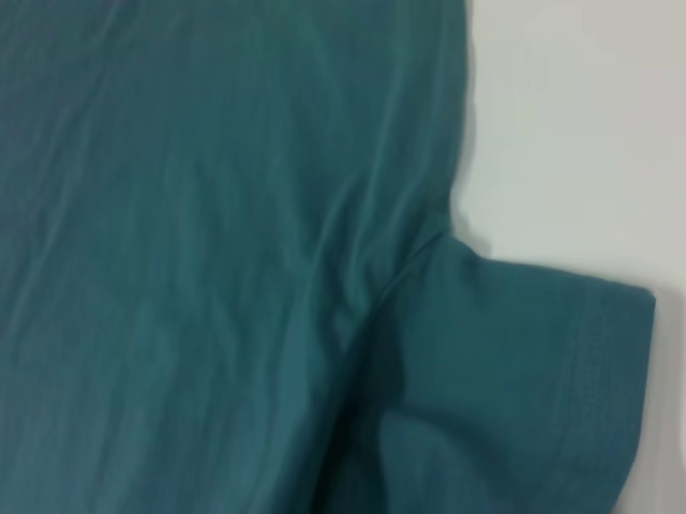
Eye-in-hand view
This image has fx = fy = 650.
### Tell me how far into the scene the spot at <44, 497> sits, measured from the camera.
A: 3 inches B: 11 inches C: 5 inches
B

### Tell me how far into the scene the sleeve near <536, 375> sits, measured from the camera.
A: 18 inches B: 40 inches C: 8 inches D: 88 inches
C

### Tell me how far into the scene the spot at <247, 265> sits, measured from the camera.
A: 27 inches B: 7 inches C: 17 inches D: 11 inches
D

### Tell me how far into the scene the spot at <502, 45> sits, measured from the camera.
A: 5 inches B: 11 inches C: 17 inches D: 7 inches
B

### Tell me how far into the scene the spot at <537, 193> sits, measured from the camera.
A: 20 inches B: 9 inches C: 4 inches
B

### Tell me how far into the scene the spot at <645, 235> sits, measured from the camera.
A: 4 inches B: 8 inches
B

### Is distance camera to the spot at <23, 247> smaller than 9 inches?
A: No B: Yes
A

### At what distance from the camera does the spot at <132, 433> appear?
A: 7 inches B: 11 inches
B

